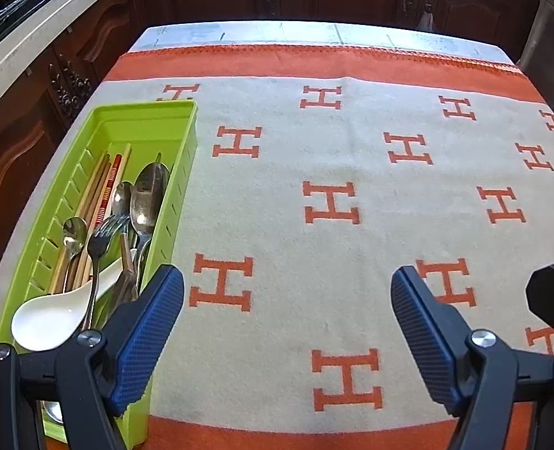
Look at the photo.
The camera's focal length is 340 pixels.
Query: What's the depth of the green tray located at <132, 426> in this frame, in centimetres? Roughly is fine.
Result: around 17 cm
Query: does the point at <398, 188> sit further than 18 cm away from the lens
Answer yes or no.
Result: yes
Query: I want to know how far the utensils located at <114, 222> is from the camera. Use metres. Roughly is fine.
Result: around 0.26 m
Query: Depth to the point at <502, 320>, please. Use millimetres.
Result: around 225 mm
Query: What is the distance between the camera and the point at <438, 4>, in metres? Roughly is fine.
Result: around 0.69 m
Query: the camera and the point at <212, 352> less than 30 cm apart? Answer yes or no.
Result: yes
